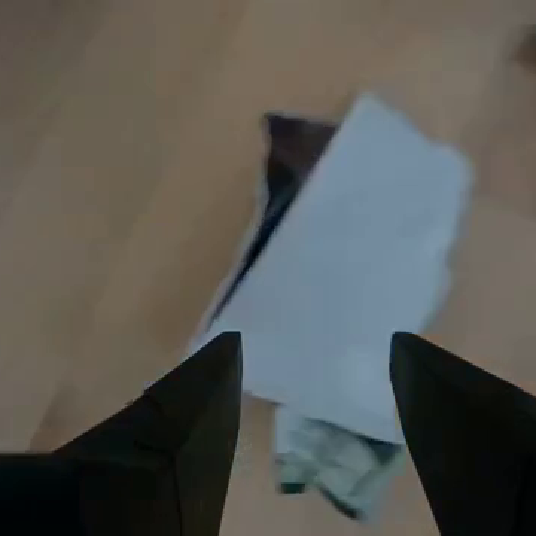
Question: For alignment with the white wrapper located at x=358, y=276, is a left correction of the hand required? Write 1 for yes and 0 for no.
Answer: 0

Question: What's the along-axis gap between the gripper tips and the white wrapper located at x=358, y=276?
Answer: 5.3 centimeters

